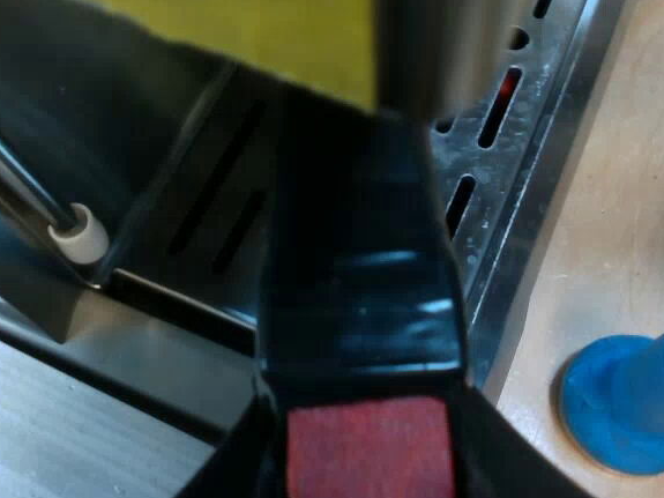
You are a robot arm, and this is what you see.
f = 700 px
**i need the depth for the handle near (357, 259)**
The camera is 3.9 inches from the handle near (357, 259).

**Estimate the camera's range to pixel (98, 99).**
8.0 inches from the camera.

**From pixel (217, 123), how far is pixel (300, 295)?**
About 6.7 inches apart.

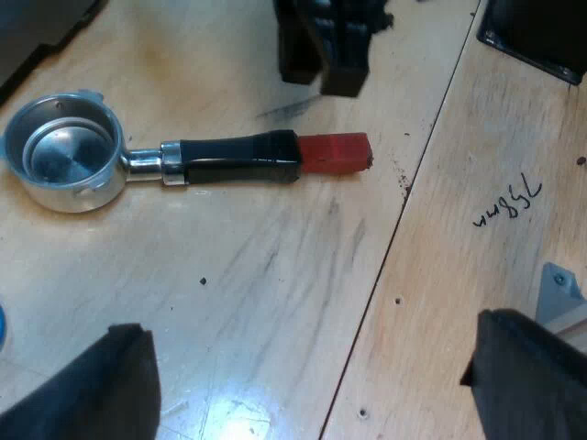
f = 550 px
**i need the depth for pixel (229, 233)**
The camera is 13.2 inches from pixel (229, 233).

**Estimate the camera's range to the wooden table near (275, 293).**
12.7 inches from the camera.

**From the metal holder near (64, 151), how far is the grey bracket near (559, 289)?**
About 12.4 inches apart.

